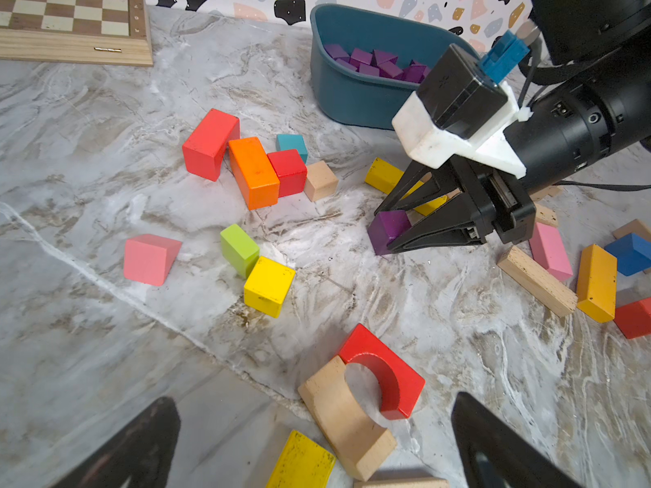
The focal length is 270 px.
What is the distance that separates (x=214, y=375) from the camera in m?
0.180

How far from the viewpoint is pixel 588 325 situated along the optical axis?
287 millimetres

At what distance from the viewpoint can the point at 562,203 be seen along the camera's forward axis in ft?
1.277

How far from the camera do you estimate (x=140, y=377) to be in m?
0.170

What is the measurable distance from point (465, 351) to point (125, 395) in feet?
0.838

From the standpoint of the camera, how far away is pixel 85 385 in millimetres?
161

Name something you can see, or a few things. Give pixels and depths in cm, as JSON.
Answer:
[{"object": "red arch", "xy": [390, 379], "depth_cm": 18.9}, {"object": "storage bin", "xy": [351, 98], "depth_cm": 32.7}, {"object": "marble worktop", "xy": [56, 338], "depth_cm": 16.9}, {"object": "tan arch", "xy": [341, 413], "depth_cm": 17.9}]

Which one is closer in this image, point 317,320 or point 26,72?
point 317,320

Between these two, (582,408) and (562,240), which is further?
(562,240)

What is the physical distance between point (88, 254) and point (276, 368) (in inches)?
6.42

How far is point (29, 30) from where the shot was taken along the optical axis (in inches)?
10.45

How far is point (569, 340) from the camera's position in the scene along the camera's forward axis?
10.69 inches

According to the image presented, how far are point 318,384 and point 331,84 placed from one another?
29.6 cm

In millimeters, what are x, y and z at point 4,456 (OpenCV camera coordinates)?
(-173, 107, 137)

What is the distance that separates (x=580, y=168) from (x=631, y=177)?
43.0 cm

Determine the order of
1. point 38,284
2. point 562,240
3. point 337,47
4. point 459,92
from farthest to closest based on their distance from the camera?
point 337,47 → point 562,240 → point 38,284 → point 459,92

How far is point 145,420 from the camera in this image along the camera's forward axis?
7.5 cm

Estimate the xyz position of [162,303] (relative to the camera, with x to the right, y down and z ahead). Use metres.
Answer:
(-0.120, 0.041, 0.196)
